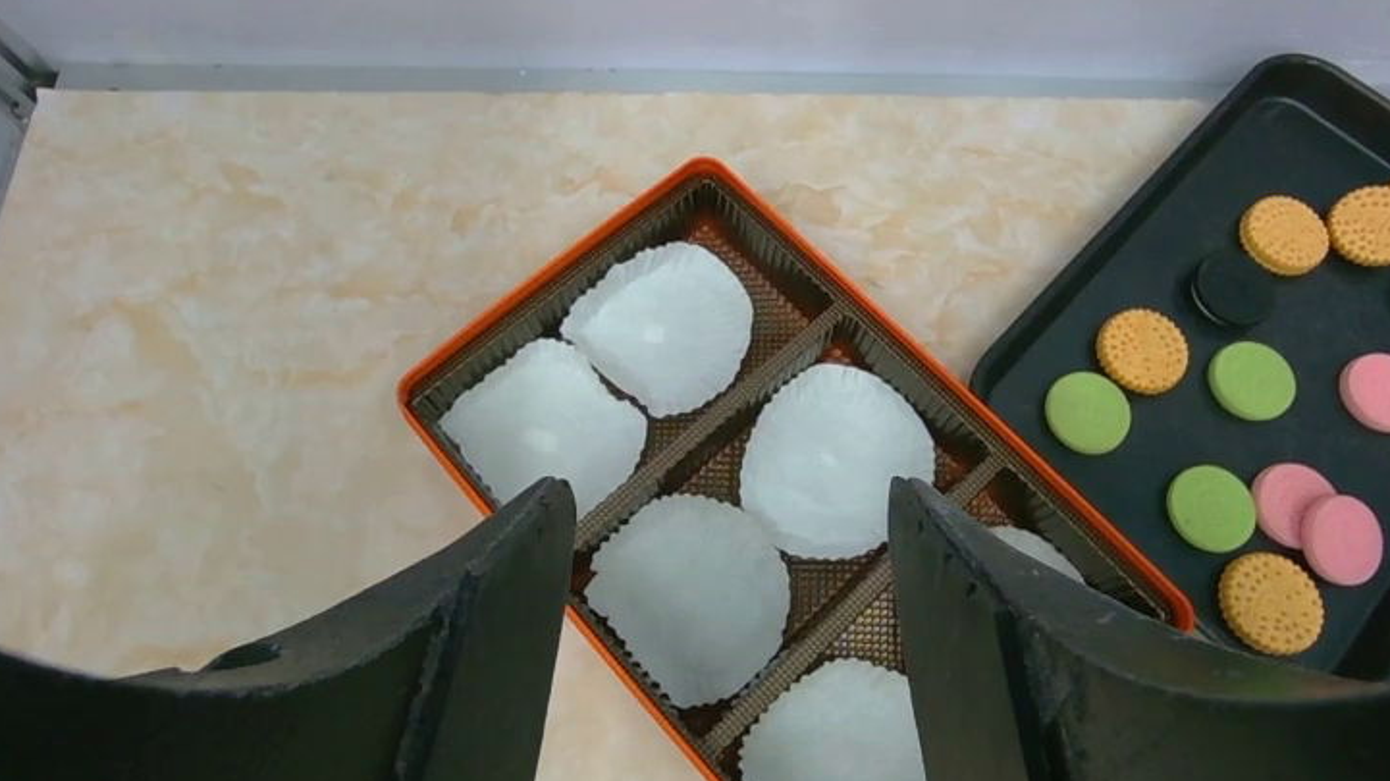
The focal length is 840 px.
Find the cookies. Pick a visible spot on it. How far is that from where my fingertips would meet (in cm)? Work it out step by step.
Where the fingertips would meet: pixel (729, 498), depth ≈ 14.9 cm
Cookies: pixel (1252, 380), depth ≈ 44.8 cm
Forward = object depth − fingertip depth = 44.8 − 14.9 = 29.9 cm
Right of the fingertips ≈ 28.4 cm
Down from the fingertips ≈ -2.4 cm
Distance = √(forward² + right² + down²) = √(29.9² + 28.4² + (-2.4)²) = 41.3 cm
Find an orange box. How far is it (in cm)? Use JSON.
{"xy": [556, 278], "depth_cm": 40.6}
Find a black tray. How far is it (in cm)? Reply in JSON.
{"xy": [1153, 216], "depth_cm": 49.0}
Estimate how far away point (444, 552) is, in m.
0.107
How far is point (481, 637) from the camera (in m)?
0.095
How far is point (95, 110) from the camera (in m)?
0.490
